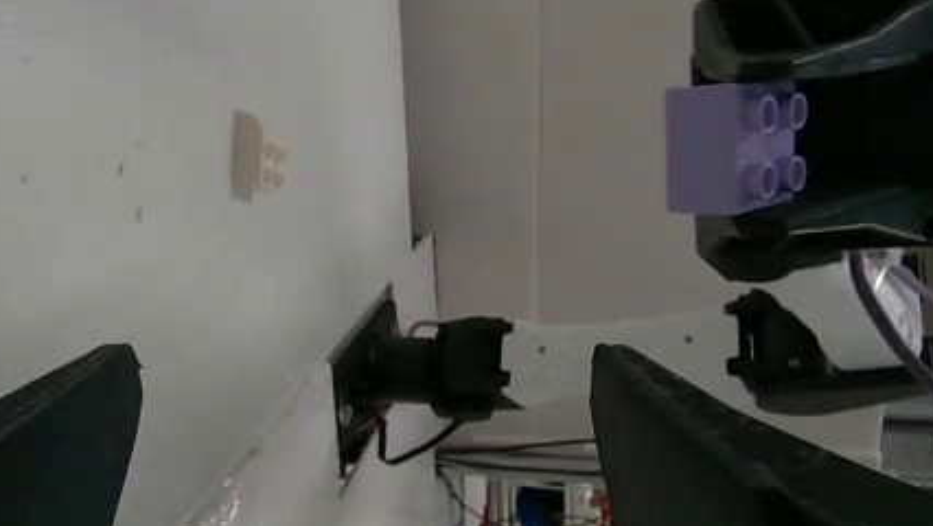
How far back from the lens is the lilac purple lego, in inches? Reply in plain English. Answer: Around 8 inches.
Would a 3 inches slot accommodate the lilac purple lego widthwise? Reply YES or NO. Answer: YES
